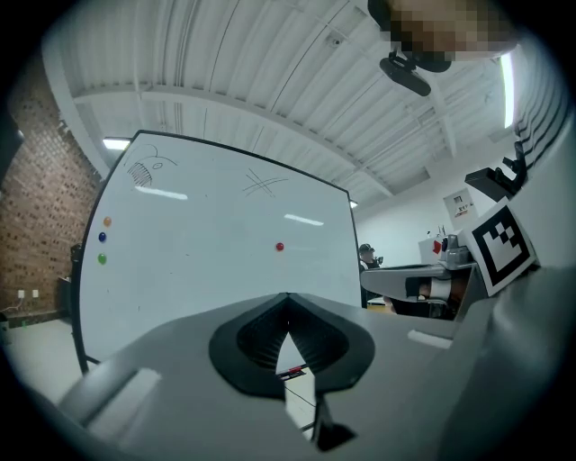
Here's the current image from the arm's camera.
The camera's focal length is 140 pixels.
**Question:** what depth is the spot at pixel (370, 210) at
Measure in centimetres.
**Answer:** 365.4 cm from the camera.

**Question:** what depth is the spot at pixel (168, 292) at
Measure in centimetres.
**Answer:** 29.1 cm from the camera.

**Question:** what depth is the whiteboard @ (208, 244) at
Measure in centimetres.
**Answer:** 38.8 cm from the camera.

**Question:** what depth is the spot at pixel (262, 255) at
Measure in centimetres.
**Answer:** 46.5 cm from the camera.

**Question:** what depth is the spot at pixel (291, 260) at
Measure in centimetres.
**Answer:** 51.4 cm from the camera.

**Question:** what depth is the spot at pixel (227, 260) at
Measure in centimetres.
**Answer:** 40.2 cm from the camera.

